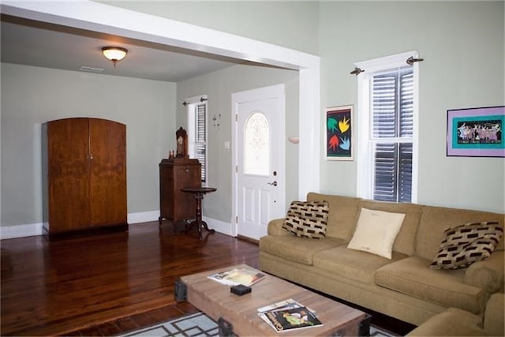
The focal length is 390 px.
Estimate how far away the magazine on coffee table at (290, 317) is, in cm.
224.2
